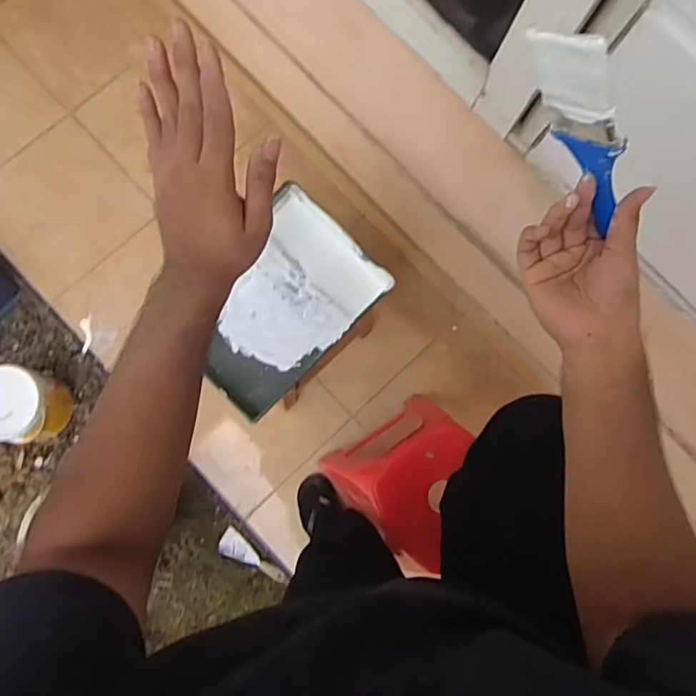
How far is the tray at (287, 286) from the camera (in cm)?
107.3
